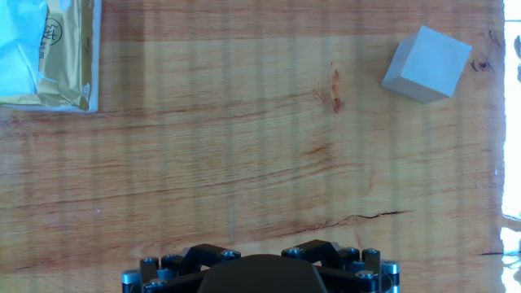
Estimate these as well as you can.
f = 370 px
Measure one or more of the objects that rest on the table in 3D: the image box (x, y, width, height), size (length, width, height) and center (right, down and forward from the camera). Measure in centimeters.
- white cube: [383, 26, 88, 77]; [6.3, 6.3, 6.1]; [17.8, -8.6, 41.1] cm

